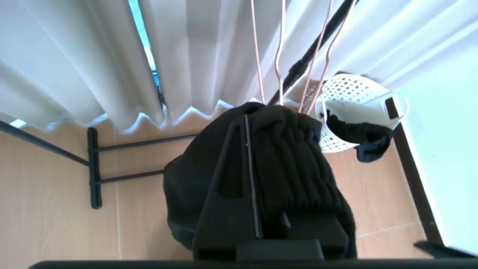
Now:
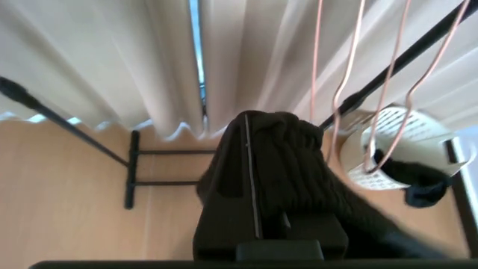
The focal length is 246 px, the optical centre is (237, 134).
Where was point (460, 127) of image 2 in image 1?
[397, 86]
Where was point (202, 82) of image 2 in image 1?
[153, 70]
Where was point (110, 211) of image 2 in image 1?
[78, 213]
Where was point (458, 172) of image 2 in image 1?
[398, 124]
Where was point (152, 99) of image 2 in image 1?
[104, 92]
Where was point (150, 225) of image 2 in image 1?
[123, 219]
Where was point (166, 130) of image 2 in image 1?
[124, 122]
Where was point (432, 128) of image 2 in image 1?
[374, 89]
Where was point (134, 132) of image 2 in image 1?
[90, 129]
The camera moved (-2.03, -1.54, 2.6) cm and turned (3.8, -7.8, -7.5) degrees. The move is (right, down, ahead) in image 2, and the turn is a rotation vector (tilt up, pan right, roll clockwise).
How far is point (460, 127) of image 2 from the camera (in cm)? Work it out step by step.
Same point in image 1: (397, 86)
Lens distortion: small
With the camera's turn undone = (397, 86) rotated by (-3.8, 7.8, 7.5) degrees = (452, 124)
Parallax in x = 452 - 460 = -8 px, too small to triangulate
Depth by eye ≈ 131.7 cm
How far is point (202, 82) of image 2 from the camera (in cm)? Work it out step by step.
Same point in image 1: (153, 70)
Lens distortion: small
With the camera's turn undone = (153, 70) rotated by (-3.8, 7.8, 7.5) degrees = (197, 81)
Parallax in x = 197 - 202 = -5 px, too small to triangulate
Depth by eye ≈ 86.2 cm
